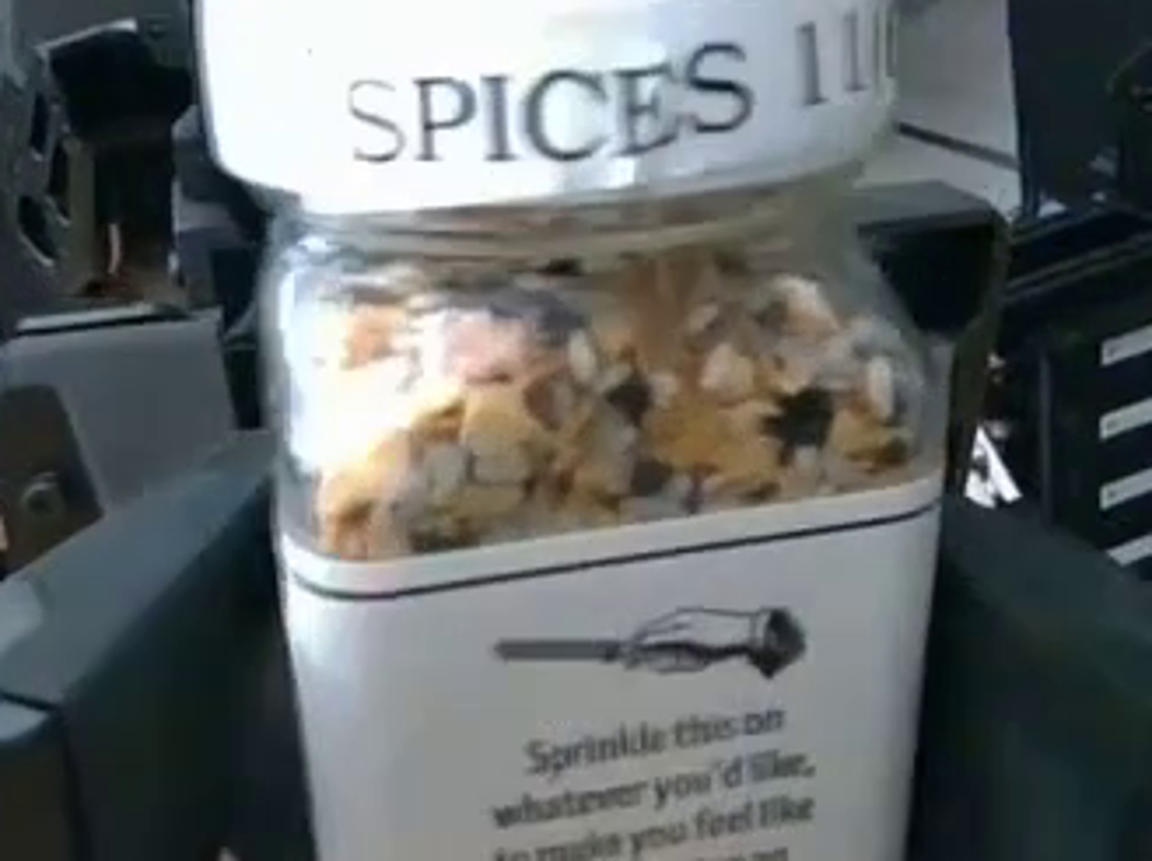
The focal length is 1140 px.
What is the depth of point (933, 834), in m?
0.083
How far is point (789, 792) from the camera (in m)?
0.074
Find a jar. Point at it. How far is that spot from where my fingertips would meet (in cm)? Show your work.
Where the fingertips would meet: pixel (537, 496), depth ≈ 11.0 cm
Jar: pixel (551, 113), depth ≈ 6.0 cm
Forward = object depth − fingertip depth = 6.0 − 11.0 = -5.0 cm
Right of the fingertips ≈ -0.4 cm
Down from the fingertips ≈ -2.9 cm
Straight-line distance = √(forward² + right² + down²) = √((-5.0)² + (-0.4)² + (-2.9)²) = 5.8 cm
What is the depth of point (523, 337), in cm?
6.5
